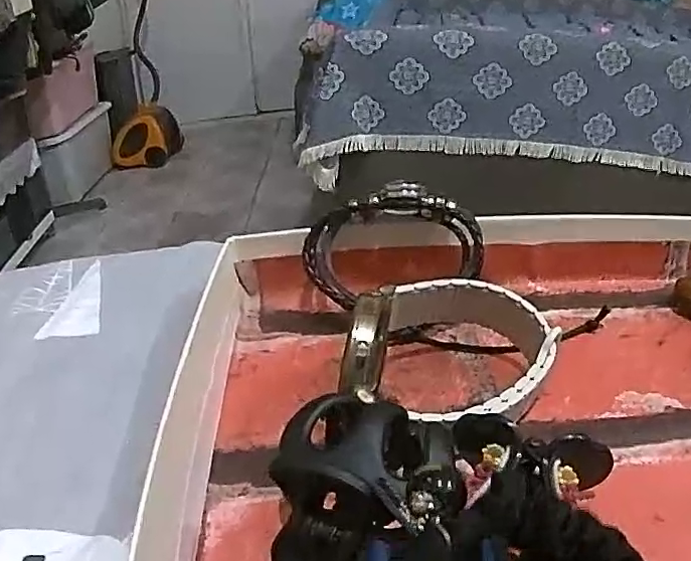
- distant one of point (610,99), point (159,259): point (610,99)
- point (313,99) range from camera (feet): 4
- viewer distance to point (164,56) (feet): 10
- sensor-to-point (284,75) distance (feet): 11
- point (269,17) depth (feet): 10
